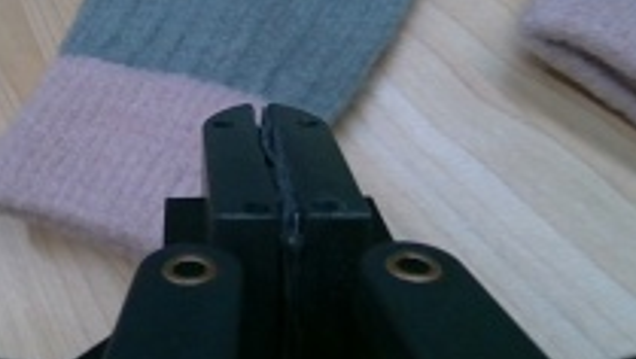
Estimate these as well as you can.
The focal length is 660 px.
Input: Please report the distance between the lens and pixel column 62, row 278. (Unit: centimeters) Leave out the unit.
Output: 16.8
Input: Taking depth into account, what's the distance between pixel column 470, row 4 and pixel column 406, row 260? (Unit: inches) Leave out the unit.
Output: 5.9
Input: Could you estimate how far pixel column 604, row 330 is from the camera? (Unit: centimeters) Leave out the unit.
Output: 16.3
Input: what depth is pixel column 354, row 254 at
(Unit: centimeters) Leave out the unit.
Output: 7.8
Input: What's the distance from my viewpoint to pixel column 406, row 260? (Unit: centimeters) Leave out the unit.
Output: 7.5
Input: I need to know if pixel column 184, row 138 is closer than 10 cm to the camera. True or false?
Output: False.
